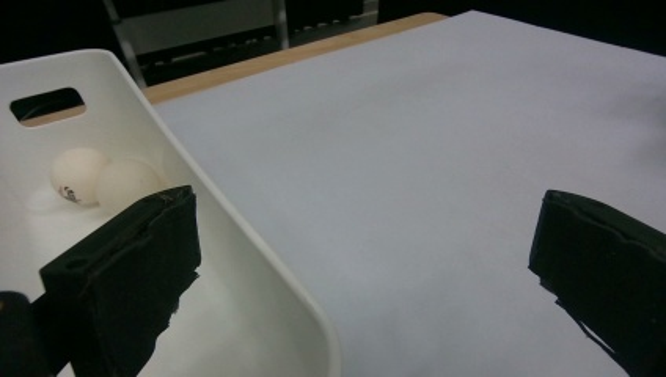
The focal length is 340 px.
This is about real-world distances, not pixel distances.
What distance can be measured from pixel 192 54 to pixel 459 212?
2.08 metres

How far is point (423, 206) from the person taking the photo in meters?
0.25

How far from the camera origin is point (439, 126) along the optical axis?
1.088 ft

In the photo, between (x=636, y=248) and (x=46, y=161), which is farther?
(x=46, y=161)

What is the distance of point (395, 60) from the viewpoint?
17.89 inches

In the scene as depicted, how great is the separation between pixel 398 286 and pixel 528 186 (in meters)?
0.15

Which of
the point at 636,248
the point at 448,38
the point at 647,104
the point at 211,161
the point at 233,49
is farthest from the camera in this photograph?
the point at 233,49

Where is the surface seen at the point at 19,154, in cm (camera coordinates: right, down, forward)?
(-21.7, -2.3, 23.5)

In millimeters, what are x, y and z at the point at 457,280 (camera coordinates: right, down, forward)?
(76, 55, 203)

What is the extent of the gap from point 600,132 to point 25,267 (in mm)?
471

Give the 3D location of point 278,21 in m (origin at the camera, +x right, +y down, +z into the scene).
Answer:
(-0.274, -0.869, 1.761)

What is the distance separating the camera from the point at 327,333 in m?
0.09

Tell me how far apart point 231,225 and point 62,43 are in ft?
5.56

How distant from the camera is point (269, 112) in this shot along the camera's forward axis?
352 mm

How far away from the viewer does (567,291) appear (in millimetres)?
77

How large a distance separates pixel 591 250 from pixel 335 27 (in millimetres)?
2630

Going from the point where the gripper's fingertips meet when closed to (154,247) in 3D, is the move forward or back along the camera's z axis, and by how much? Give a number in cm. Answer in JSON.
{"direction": "back", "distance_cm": 4.3}

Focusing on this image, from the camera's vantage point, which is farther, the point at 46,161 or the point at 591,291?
the point at 46,161

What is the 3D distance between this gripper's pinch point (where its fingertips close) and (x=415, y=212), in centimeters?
14.2

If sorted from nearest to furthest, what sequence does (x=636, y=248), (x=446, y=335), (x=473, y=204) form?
(x=636, y=248)
(x=446, y=335)
(x=473, y=204)

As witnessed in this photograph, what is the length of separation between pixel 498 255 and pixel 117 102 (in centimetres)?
28.8

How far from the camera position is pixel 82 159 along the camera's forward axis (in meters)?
0.23

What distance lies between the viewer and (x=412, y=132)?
12.74 inches

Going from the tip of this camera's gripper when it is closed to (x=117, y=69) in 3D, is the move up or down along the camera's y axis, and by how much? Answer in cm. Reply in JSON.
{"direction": "up", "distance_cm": 8.4}

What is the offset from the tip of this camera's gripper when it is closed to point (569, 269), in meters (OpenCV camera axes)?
(0.043, 0.012, -0.037)

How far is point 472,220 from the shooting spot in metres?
0.24

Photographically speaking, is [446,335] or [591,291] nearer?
[591,291]
